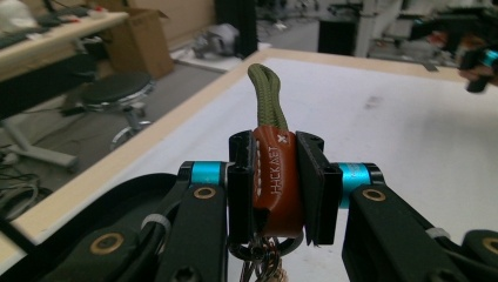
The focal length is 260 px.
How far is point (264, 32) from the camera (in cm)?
301.6
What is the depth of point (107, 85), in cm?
112.5
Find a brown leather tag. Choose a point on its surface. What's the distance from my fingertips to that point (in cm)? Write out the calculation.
Where the fingertips would meet: pixel (270, 157), depth ≈ 11.4 cm
Brown leather tag: pixel (275, 195), depth ≈ 8.7 cm
Ahead = object depth - fingertip depth = 8.7 - 11.4 = -2.7 cm
Right of the fingertips ≈ -0.1 cm
Down from the fingertips ≈ 1.1 cm
Straight-line distance = √(ahead² + right² + down²) = √((-2.7)² + (-0.1)² + 1.1²) = 2.9 cm
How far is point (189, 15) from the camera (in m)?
2.93
